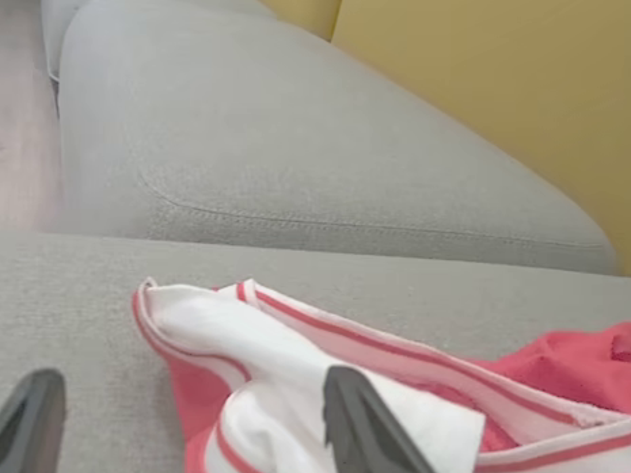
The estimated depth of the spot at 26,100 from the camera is 176.8 centimetres.
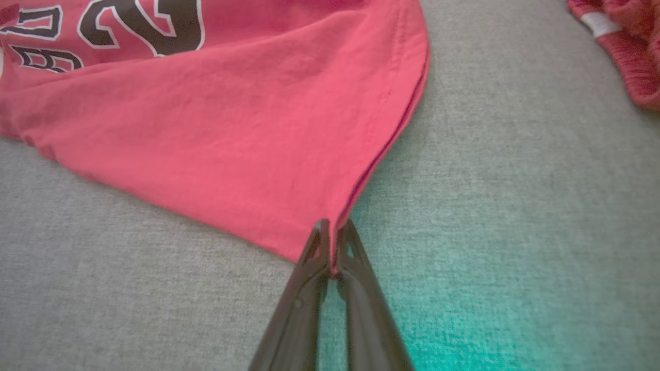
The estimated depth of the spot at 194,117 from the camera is 12.1 centimetres.
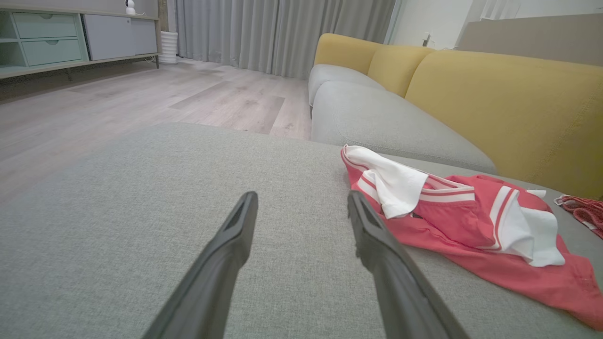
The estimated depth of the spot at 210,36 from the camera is 333.0 centimetres.
